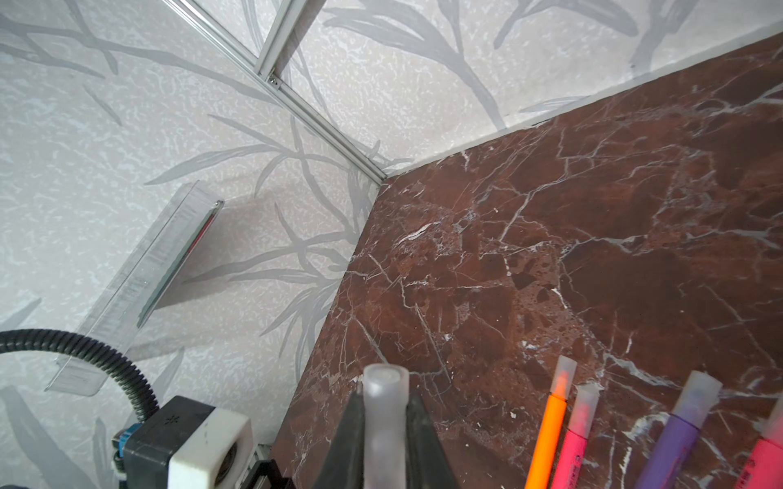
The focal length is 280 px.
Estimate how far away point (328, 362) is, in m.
0.593
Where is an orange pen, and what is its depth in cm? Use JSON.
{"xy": [539, 471], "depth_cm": 25.2}
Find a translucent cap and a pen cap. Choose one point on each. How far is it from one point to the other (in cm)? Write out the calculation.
Translucent cap: at (567, 365), depth ≈ 27.5 cm
Pen cap: at (583, 411), depth ≈ 24.9 cm
Gap in the image plane ≈ 2.8 cm
Depth gap = 27.5 - 24.9 = 2.6 cm
Straight-line distance = √(gap in the image plane² + depth gap²) = √(2.8² + 2.6²) = 3.8 cm
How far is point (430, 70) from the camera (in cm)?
50.7
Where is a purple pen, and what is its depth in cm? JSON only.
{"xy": [697, 399], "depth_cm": 20.4}
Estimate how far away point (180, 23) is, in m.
0.579
